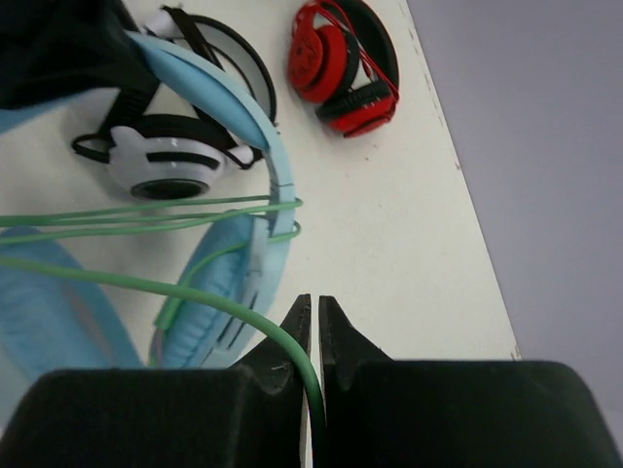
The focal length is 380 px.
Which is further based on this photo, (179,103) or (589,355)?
(589,355)

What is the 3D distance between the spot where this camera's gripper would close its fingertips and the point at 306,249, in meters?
0.330

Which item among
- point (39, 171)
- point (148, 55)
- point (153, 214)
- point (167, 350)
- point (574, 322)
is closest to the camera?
point (148, 55)

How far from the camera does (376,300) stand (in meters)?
0.544

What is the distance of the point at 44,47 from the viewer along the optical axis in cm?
13.6

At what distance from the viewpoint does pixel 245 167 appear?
1.245 feet

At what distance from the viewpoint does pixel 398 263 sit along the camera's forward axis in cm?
57.3

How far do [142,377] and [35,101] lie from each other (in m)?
0.191

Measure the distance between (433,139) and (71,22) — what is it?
582mm

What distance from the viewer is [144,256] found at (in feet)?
1.210

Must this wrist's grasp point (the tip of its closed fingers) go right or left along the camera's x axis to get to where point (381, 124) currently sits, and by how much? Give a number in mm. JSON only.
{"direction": "right", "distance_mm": 82}

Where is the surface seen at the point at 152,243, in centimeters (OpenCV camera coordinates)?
(-16.1, 0.6, 37.3)

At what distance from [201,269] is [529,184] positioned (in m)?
0.565

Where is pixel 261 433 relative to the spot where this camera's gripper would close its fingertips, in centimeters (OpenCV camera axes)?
(-0.4, -0.2, -10.8)

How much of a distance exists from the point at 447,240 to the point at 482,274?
0.396 feet

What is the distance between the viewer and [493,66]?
56.6 centimetres

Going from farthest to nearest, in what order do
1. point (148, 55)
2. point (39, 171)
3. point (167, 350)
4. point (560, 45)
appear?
point (560, 45) → point (39, 171) → point (167, 350) → point (148, 55)

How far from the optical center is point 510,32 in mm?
530

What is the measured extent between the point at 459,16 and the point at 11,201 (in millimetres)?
610

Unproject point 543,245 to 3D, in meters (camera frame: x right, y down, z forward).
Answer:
(0.381, 0.014, 0.636)

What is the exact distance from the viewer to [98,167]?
1.145 feet

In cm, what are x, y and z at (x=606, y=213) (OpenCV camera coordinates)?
(42.0, -3.4, 54.6)

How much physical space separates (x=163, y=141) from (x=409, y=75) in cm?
44.9

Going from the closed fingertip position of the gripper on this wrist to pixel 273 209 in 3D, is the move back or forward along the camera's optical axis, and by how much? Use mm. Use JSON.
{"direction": "forward", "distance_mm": 75}

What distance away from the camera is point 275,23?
46.5cm

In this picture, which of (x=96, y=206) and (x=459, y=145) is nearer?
(x=96, y=206)

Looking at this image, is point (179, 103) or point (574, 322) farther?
point (574, 322)
